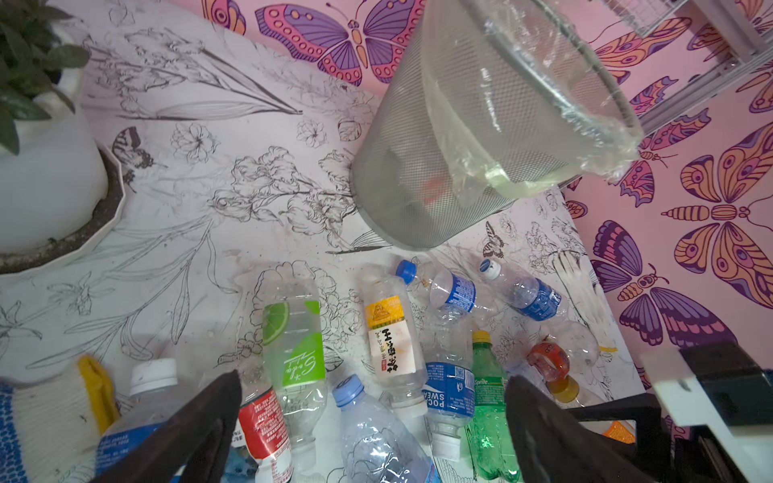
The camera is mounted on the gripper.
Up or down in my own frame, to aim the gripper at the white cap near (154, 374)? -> down
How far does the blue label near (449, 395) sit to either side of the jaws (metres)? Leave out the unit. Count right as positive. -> 0.087
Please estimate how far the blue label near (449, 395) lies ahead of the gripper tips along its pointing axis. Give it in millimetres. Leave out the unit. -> 138
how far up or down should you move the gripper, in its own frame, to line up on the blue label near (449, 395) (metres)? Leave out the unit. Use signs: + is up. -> -0.204
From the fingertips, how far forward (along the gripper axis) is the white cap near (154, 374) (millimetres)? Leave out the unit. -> 84
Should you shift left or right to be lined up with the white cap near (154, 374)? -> left
